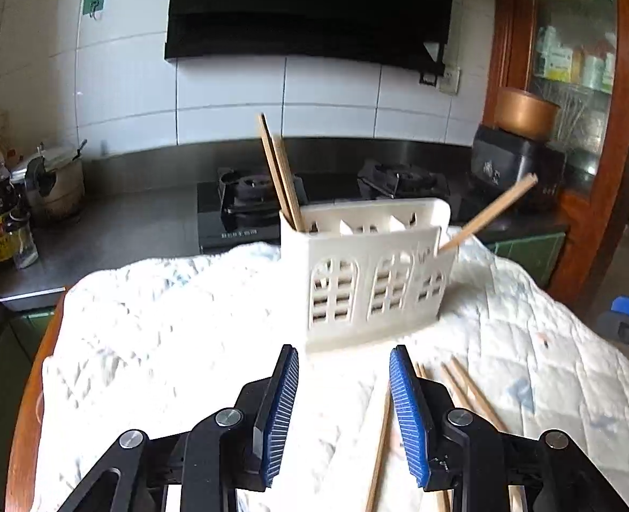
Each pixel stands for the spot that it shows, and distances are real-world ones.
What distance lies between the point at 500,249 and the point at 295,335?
699mm

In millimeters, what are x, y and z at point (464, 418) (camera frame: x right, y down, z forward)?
(37, 41, 69)

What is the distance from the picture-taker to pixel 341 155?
3.550 ft

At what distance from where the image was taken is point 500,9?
3.051 ft

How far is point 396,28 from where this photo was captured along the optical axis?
846 millimetres

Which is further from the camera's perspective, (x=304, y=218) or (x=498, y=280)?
(x=498, y=280)

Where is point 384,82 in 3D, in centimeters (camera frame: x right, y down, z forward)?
(22.9, -60.6, 102.0)

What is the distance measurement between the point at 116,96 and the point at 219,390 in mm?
919

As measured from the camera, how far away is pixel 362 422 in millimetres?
271

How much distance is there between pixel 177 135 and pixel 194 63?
0.23 metres

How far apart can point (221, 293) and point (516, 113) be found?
0.97m

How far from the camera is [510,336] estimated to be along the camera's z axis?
37.0 cm

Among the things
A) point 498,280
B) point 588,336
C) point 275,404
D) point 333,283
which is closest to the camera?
point 275,404

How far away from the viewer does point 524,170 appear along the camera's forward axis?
32.50 inches

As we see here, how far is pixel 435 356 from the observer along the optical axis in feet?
1.13

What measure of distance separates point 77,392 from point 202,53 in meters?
0.85

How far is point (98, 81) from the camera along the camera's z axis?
72.3 centimetres

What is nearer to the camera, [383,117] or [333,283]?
[333,283]

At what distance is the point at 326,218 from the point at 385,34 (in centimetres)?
88.1

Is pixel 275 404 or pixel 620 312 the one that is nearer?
pixel 275 404

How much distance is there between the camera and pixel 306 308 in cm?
31.3

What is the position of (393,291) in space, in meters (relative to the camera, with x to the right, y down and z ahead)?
(0.081, 0.036, 0.334)

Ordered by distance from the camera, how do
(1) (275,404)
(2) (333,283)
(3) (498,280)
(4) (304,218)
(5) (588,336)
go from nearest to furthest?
1. (1) (275,404)
2. (2) (333,283)
3. (4) (304,218)
4. (5) (588,336)
5. (3) (498,280)
